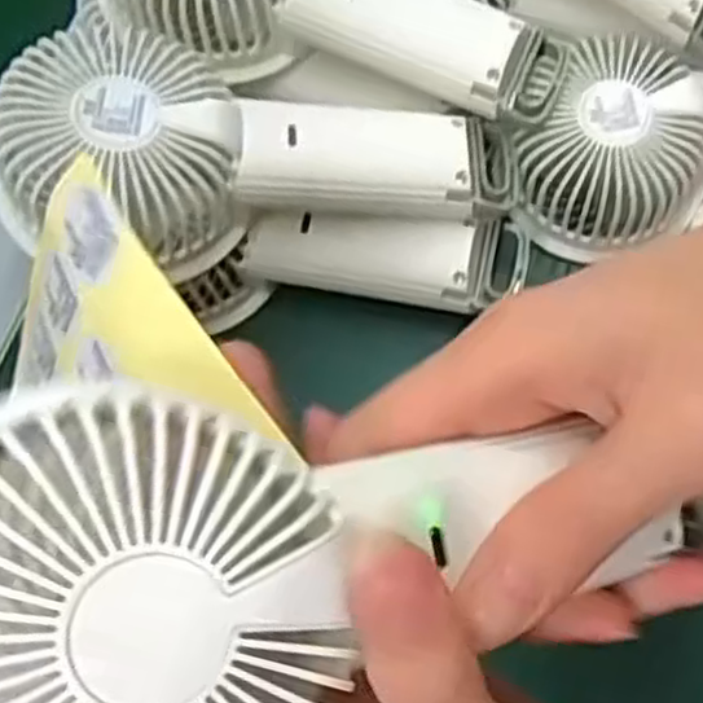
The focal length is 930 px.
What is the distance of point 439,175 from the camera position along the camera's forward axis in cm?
34.8

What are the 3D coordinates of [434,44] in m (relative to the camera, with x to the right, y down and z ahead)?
(0.032, -0.114, 0.354)

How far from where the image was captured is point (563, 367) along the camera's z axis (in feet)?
0.627

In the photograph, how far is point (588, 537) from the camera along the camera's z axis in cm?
17.5

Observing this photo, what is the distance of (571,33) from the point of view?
389mm

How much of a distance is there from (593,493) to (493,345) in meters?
0.039

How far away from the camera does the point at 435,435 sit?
201mm

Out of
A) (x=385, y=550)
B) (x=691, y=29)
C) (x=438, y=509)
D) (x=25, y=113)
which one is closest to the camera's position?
(x=385, y=550)

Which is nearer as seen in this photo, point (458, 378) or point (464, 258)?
point (458, 378)

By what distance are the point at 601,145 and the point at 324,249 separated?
114 mm

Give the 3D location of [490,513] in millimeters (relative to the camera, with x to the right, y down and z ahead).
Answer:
(29, 34, 190)

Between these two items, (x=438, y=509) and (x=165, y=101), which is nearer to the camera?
(x=438, y=509)

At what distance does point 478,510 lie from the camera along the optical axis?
18.9cm

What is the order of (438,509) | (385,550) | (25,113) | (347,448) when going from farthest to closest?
1. (25,113)
2. (347,448)
3. (438,509)
4. (385,550)

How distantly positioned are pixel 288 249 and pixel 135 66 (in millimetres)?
81

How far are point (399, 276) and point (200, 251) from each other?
2.93 inches

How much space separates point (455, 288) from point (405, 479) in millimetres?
178

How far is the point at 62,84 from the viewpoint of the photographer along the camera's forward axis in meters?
0.328

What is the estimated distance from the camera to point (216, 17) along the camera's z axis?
0.366 meters

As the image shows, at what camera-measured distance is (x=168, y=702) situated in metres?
0.154

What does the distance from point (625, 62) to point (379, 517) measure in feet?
0.860

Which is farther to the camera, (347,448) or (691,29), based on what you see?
(691,29)

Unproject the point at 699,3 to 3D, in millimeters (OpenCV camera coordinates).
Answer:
(134, -134, 353)
